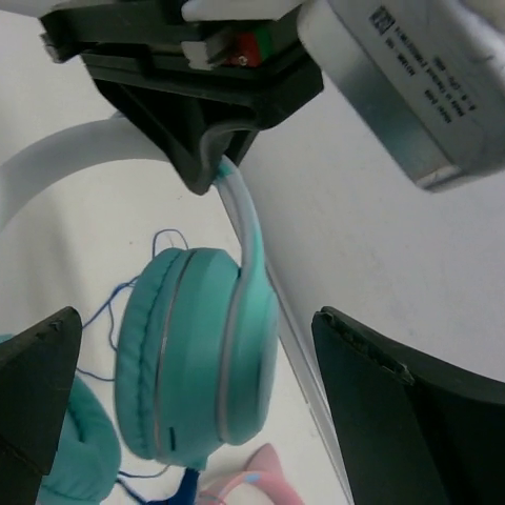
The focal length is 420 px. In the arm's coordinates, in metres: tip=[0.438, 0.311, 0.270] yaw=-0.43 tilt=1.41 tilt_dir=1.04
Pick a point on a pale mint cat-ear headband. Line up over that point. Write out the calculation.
Pale mint cat-ear headband: at (18, 200)
Going straight down, the gripper lands at: (196, 320)
Gap right in the picture ≈ -0.065 m
Gap up in the picture ≈ 0.085 m
Picture right, in the arm's axes = (cos(yaw), sin(yaw)) = (cos(-0.43), sin(-0.43)) = (0.909, -0.417)
Picture up, in the arm's axes = (-sin(yaw), cos(yaw)) = (0.417, 0.909)
Move = gap right * picture right + gap up * picture up = -0.065 * (0.909, -0.417) + 0.085 * (0.417, 0.909) = (-0.024, 0.104) m
Target = tip + move = (0.438, 0.311) + (-0.024, 0.104) = (0.414, 0.415) m
Distance to move = sqrt((-0.024)^2 + 0.104^2) = 0.107 m
Already lined up (within 0.02 m)? 0.107 >= 0.02, so no
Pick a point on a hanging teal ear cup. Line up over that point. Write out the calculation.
Hanging teal ear cup: at (197, 358)
Going straight down, the gripper lands at: (196, 320)
Gap right in the picture ≈ -0.003 m
Gap up in the picture ≈ -0.016 m
Picture right, in the arm's axes = (cos(yaw), sin(yaw)) = (cos(-0.43), sin(-0.43)) = (0.909, -0.417)
Picture up, in the arm's axes = (-sin(yaw), cos(yaw)) = (0.417, 0.909)
Move = gap right * picture right + gap up * picture up = -0.003 * (0.909, -0.417) + (-0.016) * (0.417, 0.909) = (-0.009, -0.013) m
Target = tip + move = (0.438, 0.311) + (-0.009, -0.013) = (0.429, 0.298) m
Distance to move = sqrt((-0.009)^2 + (-0.013)^2) = 0.016 m
Already lined up (within 0.02 m)? 0.016 < 0.02, so yes
